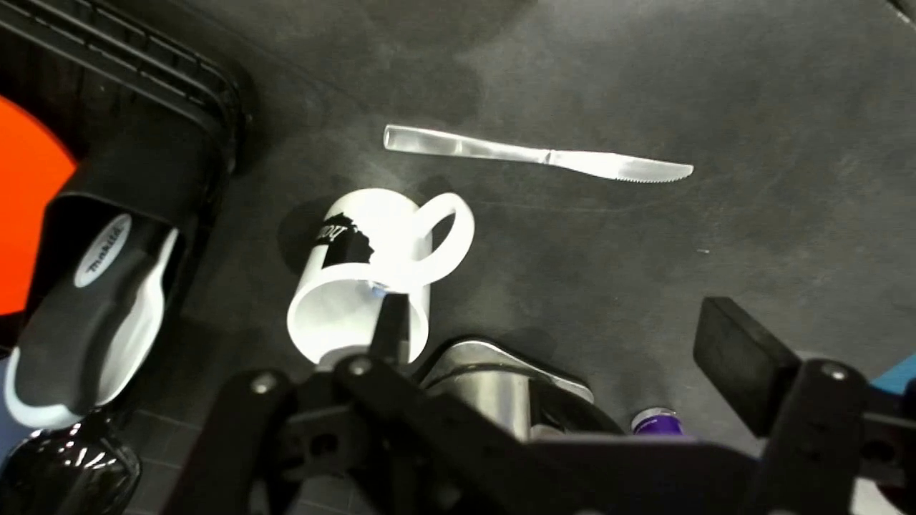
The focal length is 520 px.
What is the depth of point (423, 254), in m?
0.346
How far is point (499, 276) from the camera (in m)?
0.429
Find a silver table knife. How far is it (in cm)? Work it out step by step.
Pixel: (502, 151)
Edges: (384, 136), (687, 176)
Span in pixels = sqrt((687 - 384)^2 + (176 - 136)^2) = 306 px
Actual span: about 21.8 cm
Depth = focal length * actual span / span in pixels = 520 * 21.8 / 306 = 37.0 cm
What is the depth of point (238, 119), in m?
0.313
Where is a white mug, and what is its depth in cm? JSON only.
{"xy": [350, 246], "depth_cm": 31.6}
